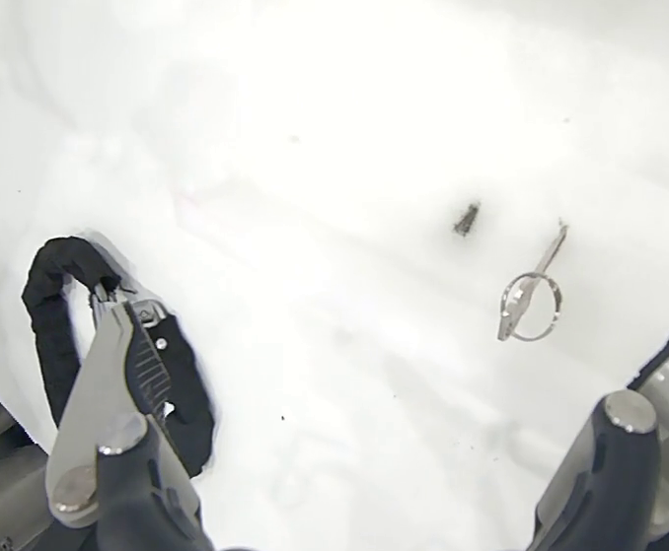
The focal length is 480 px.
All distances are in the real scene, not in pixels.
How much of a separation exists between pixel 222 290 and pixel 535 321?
0.628 feet

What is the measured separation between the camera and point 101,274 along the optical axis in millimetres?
341

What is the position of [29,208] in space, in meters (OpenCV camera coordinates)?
(-0.251, -0.054, 0.411)

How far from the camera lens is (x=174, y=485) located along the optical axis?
0.274 ft

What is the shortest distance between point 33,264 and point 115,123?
0.150m

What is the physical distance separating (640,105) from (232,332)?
0.835 feet

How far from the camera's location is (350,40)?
0.214 m

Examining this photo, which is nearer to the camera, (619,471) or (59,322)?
(619,471)

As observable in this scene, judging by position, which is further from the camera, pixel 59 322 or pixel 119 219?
pixel 59 322

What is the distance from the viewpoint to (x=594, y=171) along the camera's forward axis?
0.562ft

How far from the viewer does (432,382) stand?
237 millimetres

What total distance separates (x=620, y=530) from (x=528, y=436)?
0.165 m

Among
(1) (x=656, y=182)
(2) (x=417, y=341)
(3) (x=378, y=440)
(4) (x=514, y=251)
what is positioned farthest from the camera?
(3) (x=378, y=440)

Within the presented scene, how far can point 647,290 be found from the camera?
0.170 metres

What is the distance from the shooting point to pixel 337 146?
0.233 m

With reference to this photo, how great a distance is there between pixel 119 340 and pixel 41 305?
346 mm

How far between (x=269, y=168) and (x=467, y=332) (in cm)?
13.5

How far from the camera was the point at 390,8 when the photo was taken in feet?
0.655

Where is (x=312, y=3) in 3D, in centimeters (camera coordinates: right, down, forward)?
(-1.2, -12.5, 21.9)

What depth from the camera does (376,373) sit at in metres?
0.255

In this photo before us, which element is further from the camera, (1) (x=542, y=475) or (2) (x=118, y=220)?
(2) (x=118, y=220)

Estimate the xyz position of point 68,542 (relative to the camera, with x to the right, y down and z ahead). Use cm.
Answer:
(-4.4, 4.4, 8.1)

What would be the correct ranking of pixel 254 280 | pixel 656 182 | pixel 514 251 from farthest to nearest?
1. pixel 254 280
2. pixel 514 251
3. pixel 656 182
